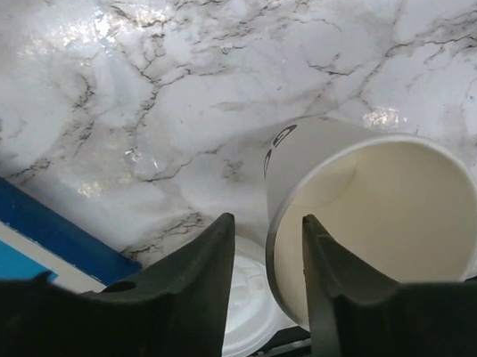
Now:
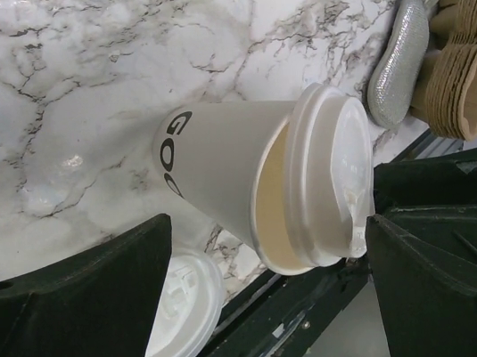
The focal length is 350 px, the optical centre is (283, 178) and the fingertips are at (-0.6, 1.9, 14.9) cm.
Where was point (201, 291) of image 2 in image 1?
[266, 299]
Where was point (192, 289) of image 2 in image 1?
[259, 292]
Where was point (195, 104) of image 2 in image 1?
[305, 108]
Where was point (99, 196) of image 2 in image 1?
[192, 175]
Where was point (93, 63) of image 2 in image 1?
[205, 54]
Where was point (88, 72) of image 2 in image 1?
[200, 62]
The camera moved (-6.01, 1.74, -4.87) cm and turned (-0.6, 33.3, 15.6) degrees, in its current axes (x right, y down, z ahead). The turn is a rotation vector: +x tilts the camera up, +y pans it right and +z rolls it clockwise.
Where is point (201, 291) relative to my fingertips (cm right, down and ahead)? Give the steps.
Same point in image 1: (266, 299)
Lens distortion: small
With the camera's turn undone = (266, 299) rotated by (0.6, -33.3, -15.6) degrees = (77, 350)
Parallax in x = 77 - 201 = -124 px
Pixels from centre = 77 - 283 = -206 px
Depth = (focal length × move right - pixels from centre × move ahead) / parallax = (350 × (-6.01) - (-206) × (-4.87)) / (-124) = (-2103.5 - 1003.22) / (-124) = -3106.72 / (-124) = 25.1 cm
Right of the camera = (x - centre x) × depth / focal length = (201 - 283) × 25.1 / 350 = -5.9 cm
Down from the camera = (y - centre y) × depth / focal length = (291 - 178) × 25.1 / 350 = 8.1 cm
From the fingertips = (right, down, depth) - fingertips = (-5.9, 8.1, 25.1) - (-0.6, 1.9, 14.9) = (-5.3, 6.2, 10.2) cm
Would the fingertips close on that exact spot? no
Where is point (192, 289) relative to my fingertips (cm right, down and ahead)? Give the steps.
Same point in image 1: (259, 292)
Lens distortion: small
With the camera's turn undone = (259, 292) rotated by (0.6, -33.3, -15.6) degrees = (65, 346)
Parallax in x = 65 - 192 = -127 px
Pixels from centre = 65 - 283 = -218 px
Depth = (focal length × move right - pixels from centre × move ahead) / parallax = (350 × (-6.01) - (-218) × (-4.87)) / (-127) = (-2103.5 - 1061.66) / (-127) = -3165.16 / (-127) = 24.9 cm
Right of the camera = (x - centre x) × depth / focal length = (192 - 283) × 24.9 / 350 = -6.5 cm
Down from the camera = (y - centre y) × depth / focal length = (289 - 178) × 24.9 / 350 = 7.9 cm
From the fingertips = (right, down, depth) - fingertips = (-6.5, 7.9, 24.9) - (-0.6, 1.9, 14.9) = (-5.9, 6.0, 10.0) cm
Would the fingertips close on that exact spot? no
